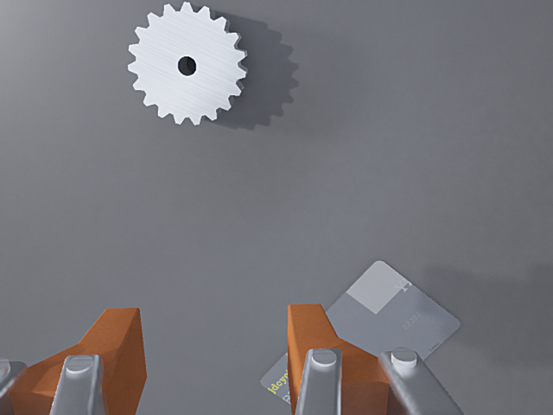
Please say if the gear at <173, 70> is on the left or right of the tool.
Left, no doubt.
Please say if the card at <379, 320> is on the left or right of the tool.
Right, no doubt.
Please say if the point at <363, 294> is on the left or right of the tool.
Right, no doubt.
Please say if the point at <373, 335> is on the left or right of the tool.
Right, no doubt.
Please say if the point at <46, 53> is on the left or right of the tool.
Left, no doubt.
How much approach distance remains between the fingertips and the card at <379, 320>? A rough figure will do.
0.09m forward.
